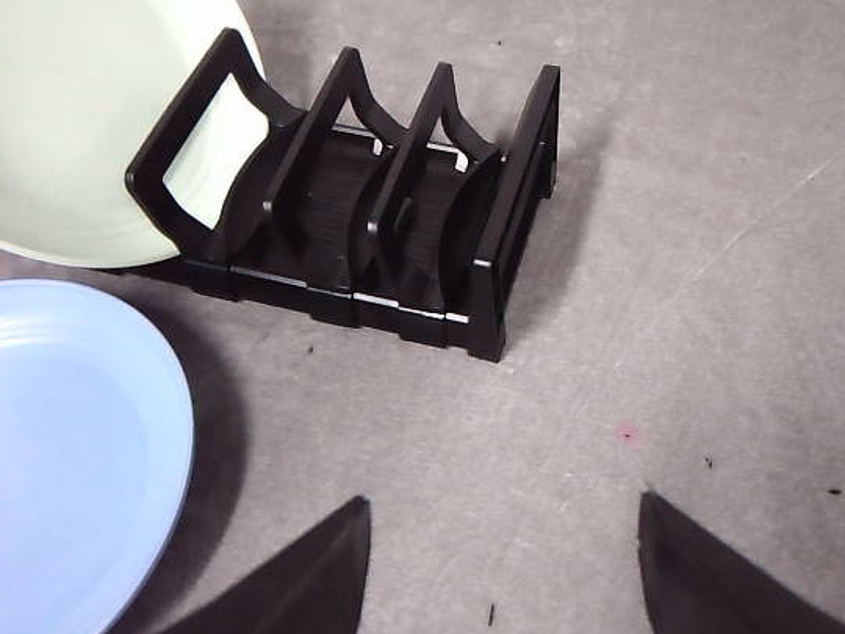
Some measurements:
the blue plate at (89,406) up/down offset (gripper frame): Down: 70 mm
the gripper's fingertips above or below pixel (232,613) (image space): Above
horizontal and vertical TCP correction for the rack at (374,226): Left: 52 mm; up: 15 mm
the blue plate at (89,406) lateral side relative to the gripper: Left
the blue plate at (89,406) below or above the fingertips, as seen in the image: Above
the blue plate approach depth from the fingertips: 190 mm
